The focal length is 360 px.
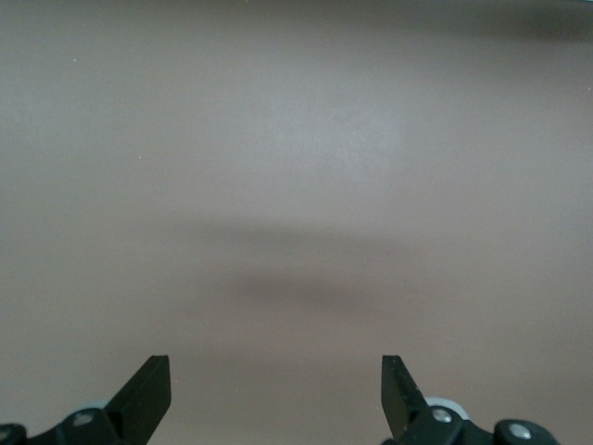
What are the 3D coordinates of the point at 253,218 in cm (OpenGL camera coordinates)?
(-7.1, 1.3, -55.8)

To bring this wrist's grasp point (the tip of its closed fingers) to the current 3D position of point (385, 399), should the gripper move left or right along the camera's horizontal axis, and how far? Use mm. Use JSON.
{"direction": "right", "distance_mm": 45}

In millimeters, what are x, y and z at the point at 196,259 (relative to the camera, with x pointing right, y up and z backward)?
(-163, -52, -571)

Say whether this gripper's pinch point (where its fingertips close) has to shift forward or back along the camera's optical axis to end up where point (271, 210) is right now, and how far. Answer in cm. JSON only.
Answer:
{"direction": "forward", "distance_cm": 39.1}

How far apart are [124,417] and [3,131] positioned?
631mm

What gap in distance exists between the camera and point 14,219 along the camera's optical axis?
1.878 feet

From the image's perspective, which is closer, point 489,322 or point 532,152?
point 532,152

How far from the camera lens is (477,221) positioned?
0.546m

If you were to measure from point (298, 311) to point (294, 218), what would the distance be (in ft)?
0.494

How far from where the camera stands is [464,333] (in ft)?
1.869

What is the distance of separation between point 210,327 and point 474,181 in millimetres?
473

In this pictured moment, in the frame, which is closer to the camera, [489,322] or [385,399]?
[385,399]

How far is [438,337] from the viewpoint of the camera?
0.572 metres

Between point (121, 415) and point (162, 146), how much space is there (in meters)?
0.495

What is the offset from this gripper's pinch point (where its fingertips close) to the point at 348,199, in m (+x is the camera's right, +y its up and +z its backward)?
(0.086, 0.103, -0.384)

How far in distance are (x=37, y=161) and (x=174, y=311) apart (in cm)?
31.9

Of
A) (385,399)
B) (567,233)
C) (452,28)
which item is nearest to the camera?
(385,399)

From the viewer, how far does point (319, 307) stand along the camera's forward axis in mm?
572

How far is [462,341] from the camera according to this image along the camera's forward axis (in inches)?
22.51

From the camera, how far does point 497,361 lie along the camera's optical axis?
0.574m

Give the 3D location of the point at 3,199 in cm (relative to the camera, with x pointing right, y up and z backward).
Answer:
(-47.3, 4.3, -56.8)

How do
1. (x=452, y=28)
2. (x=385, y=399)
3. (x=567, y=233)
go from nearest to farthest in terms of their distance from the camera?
(x=385, y=399) → (x=452, y=28) → (x=567, y=233)

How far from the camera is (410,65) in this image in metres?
0.518

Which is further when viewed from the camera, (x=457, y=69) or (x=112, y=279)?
(x=112, y=279)

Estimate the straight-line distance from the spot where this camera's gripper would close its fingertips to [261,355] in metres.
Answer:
0.451

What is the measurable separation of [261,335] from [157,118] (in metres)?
0.375

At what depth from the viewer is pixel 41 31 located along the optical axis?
529 mm
